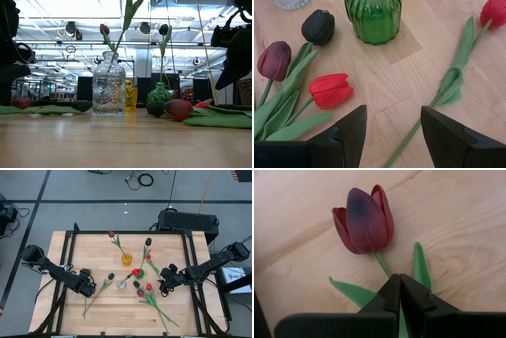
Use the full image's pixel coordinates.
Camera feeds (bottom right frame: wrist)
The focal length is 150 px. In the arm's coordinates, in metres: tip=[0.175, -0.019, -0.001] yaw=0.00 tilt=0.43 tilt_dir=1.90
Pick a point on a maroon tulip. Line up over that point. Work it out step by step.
Maroon tulip: pixel (364, 221)
Spot straight below the gripper: (399, 279)
Offset right in the image ≈ -0.022 m
Offset up in the image ≈ 0.042 m
Image right, in the arm's axes = (cos(yaw), sin(yaw)) = (cos(0.00), sin(0.00)) = (1.000, 0.000)
Image up, in the arm's axes = (-sin(yaw), cos(yaw)) = (0.000, 1.000)
Move = offset right · image right + offset up · image up = -0.022 · (1.000, 0.000) + 0.042 · (0.000, 1.000) = (-0.022, 0.042) m
Target = tip + move = (0.175, -0.019) + (-0.022, 0.042) = (0.153, 0.023) m
Length of the move = √((-0.022)² + 0.042²) = 0.047 m
Lined up before moving (within 0.02 m)? 0.047 ≥ 0.02, so no
